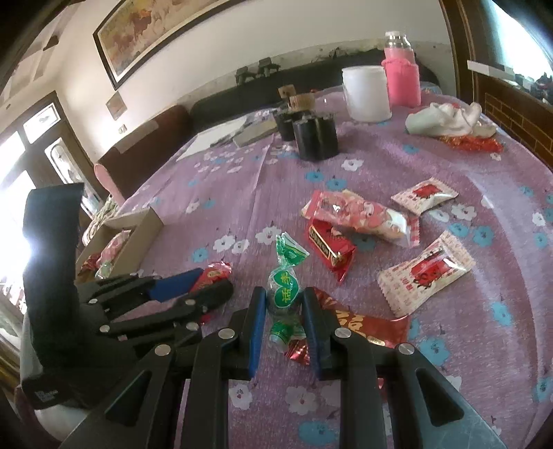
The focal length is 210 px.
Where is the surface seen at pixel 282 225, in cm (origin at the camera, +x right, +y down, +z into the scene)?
(0.1, -1.2, 20.9)

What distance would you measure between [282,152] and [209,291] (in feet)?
0.821

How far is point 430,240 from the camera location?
0.142m

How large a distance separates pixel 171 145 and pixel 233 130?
1.220 m

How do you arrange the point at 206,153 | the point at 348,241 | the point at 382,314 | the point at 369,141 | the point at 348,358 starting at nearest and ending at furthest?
the point at 348,358 < the point at 382,314 < the point at 348,241 < the point at 369,141 < the point at 206,153

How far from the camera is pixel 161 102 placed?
150.3 centimetres

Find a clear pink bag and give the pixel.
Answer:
(359, 214)

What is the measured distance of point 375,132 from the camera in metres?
0.259

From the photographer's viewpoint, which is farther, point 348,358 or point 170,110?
point 170,110

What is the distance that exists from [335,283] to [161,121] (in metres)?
1.780

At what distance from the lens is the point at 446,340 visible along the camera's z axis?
9.2 centimetres

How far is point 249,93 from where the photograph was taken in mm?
1231

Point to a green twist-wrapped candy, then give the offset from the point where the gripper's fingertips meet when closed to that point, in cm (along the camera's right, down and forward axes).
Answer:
(283, 287), offset (0.0, -0.9, -1.3)

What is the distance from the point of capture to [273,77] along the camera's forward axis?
1.143 m

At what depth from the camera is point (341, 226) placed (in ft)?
0.518

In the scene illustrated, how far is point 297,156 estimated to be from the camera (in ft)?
0.946

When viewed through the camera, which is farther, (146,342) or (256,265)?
(256,265)

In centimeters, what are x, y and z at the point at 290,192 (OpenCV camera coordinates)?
(1.0, -5.1, 23.9)

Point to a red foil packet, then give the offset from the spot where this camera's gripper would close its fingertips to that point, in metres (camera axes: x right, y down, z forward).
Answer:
(363,323), offset (0.045, 0.011, -0.023)

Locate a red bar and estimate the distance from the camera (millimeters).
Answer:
(330, 245), 147 millimeters

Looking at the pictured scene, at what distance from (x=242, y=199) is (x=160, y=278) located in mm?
146
